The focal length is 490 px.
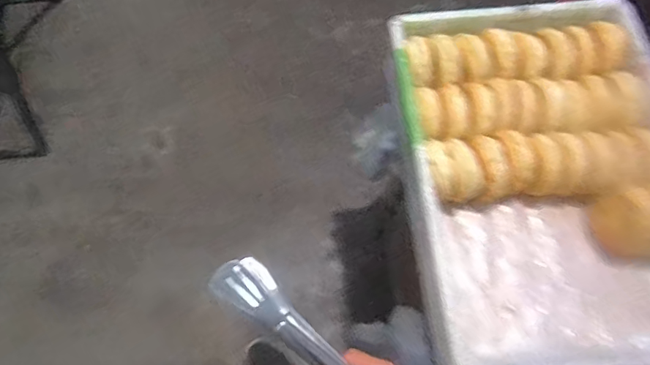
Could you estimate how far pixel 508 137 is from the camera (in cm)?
80.4

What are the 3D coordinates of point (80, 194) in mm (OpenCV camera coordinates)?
(-906, 44, 1761)

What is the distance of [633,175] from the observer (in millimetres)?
772

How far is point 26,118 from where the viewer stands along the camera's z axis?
5.914ft

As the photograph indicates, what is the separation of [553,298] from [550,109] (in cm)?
30.8

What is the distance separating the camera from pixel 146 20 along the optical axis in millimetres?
2127

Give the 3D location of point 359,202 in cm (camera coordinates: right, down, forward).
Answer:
(13.0, 8.0, 187.3)

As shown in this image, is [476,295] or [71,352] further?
[71,352]

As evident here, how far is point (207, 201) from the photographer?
1929 millimetres

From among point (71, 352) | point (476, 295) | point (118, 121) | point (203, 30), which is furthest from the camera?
point (203, 30)

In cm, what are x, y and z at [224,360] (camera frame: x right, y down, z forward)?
(-32.7, 57.4, 154.4)

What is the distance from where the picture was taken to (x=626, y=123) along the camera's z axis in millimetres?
799

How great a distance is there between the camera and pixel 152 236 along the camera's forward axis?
6.058 feet

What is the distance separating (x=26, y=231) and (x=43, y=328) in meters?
0.352

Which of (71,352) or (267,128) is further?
(267,128)

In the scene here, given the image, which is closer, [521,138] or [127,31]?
[521,138]

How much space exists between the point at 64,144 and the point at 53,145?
0.138 ft

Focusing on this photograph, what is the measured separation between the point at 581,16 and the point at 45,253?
1765 millimetres

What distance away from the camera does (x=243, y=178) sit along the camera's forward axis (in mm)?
1949

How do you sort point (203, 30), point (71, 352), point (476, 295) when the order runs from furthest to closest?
point (203, 30)
point (71, 352)
point (476, 295)

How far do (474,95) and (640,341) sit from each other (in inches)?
17.88

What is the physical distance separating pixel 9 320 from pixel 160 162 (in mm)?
756

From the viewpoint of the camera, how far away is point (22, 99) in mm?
1798
